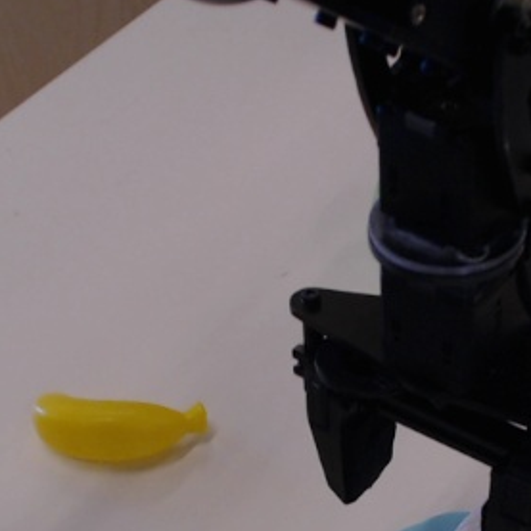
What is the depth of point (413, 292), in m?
0.30
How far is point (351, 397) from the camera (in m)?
0.34
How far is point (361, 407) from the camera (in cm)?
35.3
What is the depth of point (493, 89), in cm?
24.5
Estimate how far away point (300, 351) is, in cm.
35.4
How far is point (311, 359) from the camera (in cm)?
34.5
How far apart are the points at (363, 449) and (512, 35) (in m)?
0.16
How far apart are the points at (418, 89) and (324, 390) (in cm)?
10.1
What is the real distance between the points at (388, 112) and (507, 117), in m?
0.03
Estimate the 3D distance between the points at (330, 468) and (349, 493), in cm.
1.1
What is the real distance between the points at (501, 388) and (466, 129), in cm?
8.0
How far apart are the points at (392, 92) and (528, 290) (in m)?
0.07
